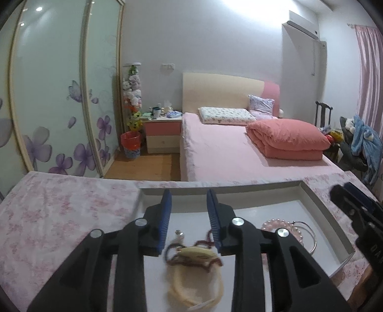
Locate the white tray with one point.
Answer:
(321, 205)

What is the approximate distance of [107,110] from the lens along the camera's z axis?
1.516m

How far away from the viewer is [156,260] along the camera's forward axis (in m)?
0.157

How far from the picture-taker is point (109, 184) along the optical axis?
286mm

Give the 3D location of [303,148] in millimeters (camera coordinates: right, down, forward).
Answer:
(890, -61, 964)

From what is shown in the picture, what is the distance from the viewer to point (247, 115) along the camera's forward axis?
67.96 inches

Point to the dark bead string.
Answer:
(208, 267)

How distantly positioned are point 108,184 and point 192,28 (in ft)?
7.062

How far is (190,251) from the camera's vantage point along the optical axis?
0.141m

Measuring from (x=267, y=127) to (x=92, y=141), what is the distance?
156.2 centimetres

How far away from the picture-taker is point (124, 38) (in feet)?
4.822

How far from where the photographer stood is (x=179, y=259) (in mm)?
142

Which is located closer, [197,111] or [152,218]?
[152,218]

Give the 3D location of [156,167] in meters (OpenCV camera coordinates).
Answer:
(-0.393, 0.130, 1.670)

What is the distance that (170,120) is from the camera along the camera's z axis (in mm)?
1751

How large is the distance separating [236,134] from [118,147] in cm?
153.2

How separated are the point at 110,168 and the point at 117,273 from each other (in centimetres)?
181.5

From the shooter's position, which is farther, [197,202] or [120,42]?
[120,42]

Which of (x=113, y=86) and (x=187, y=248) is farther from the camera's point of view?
(x=113, y=86)
